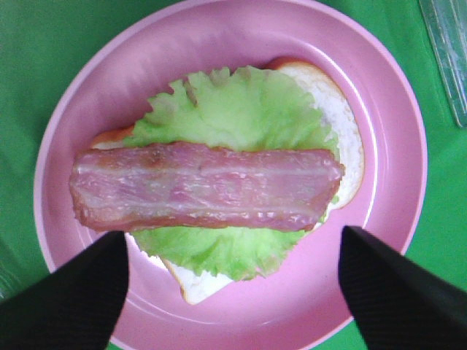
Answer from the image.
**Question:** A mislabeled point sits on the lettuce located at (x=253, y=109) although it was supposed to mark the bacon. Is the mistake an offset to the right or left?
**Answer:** right

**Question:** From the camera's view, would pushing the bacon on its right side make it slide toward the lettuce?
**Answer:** no

